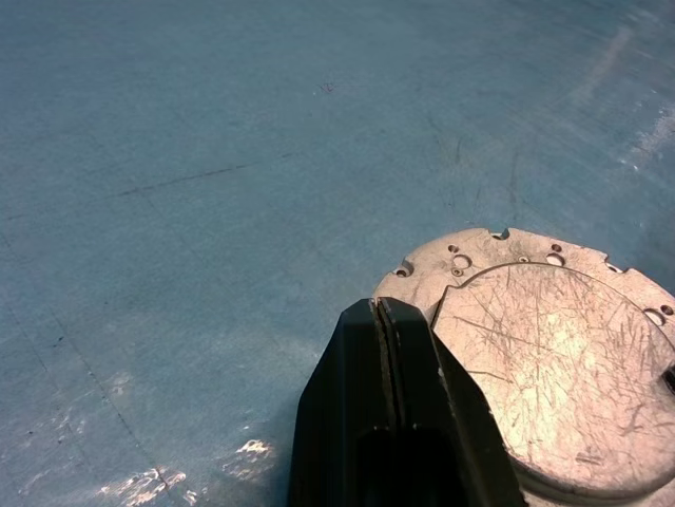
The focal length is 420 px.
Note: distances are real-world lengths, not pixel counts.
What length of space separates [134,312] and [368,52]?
0.689ft

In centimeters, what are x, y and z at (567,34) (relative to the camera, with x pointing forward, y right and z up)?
(34.3, 19.1, 18.6)

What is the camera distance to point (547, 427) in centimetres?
8.6

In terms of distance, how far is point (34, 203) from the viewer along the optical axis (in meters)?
0.143

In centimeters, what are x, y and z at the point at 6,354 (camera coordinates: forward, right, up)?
(11.2, -9.1, -2.7)

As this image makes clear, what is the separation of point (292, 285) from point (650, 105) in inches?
12.02

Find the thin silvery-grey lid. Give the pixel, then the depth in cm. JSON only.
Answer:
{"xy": [548, 350], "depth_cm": 9.6}

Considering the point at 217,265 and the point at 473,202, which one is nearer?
the point at 217,265

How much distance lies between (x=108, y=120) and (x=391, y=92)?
145 mm

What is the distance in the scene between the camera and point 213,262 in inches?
5.65

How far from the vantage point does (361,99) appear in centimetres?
22.3

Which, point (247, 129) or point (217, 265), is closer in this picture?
point (217, 265)

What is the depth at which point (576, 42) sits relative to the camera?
336 millimetres

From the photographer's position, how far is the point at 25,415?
105 mm

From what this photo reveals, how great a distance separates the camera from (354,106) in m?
0.218

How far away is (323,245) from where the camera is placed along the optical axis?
6.21 inches

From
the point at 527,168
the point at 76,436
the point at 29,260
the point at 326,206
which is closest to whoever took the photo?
the point at 76,436

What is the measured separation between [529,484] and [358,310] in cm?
4.9
